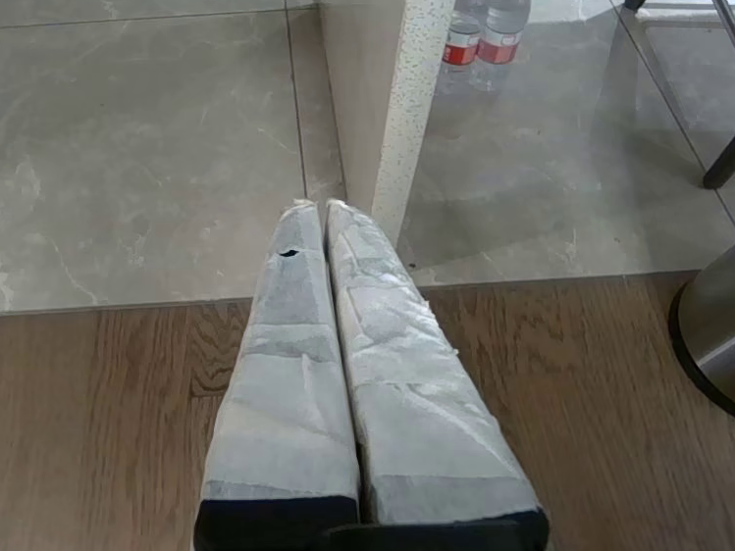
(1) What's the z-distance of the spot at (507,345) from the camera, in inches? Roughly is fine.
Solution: 34 inches.
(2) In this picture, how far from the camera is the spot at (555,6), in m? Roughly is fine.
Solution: 1.26 metres.
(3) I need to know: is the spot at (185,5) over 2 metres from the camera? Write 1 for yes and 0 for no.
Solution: 0
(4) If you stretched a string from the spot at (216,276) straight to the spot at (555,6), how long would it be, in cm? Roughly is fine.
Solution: 85 centimetres.
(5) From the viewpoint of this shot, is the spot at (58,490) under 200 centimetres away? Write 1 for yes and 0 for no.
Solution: 1
